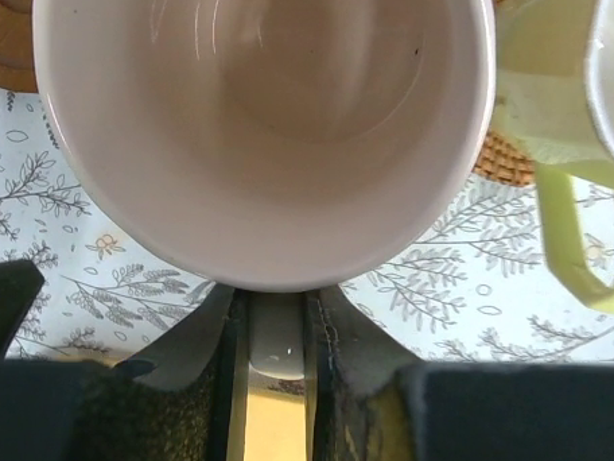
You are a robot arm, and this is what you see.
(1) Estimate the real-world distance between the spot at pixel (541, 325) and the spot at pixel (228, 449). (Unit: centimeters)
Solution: 23.8 centimeters.
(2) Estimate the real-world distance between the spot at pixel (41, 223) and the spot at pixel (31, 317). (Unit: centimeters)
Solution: 5.1 centimeters.
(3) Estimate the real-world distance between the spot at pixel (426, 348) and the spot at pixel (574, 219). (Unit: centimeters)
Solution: 10.9 centimeters.
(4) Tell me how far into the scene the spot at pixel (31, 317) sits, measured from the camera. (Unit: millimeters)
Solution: 265 millimeters.
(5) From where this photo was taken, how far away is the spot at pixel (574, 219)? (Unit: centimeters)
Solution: 19.1 centimeters.
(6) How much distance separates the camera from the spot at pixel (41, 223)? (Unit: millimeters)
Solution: 253 millimeters.
